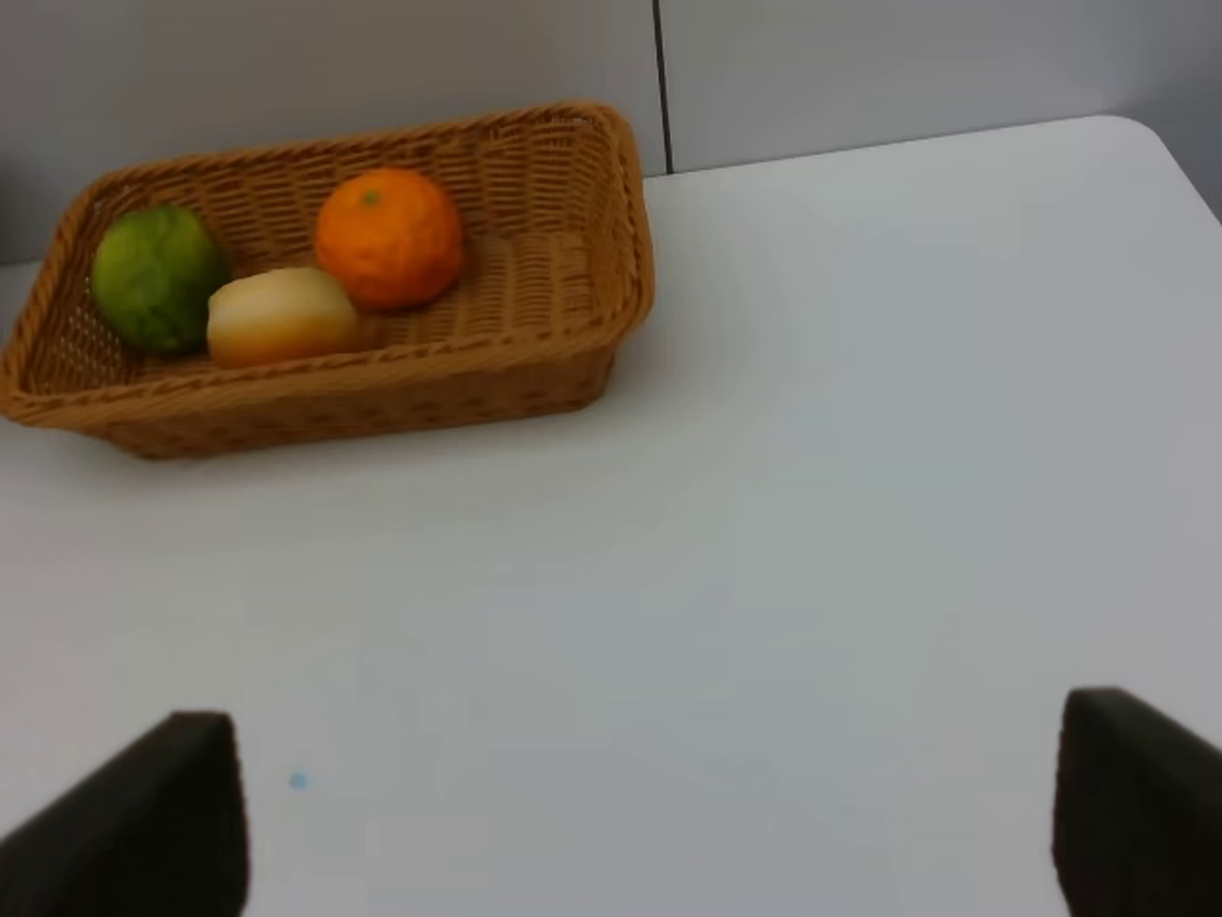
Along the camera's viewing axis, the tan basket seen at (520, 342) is 19.1 inches out.
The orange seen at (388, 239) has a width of 2.8 inches.
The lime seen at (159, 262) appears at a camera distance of 21.8 inches.
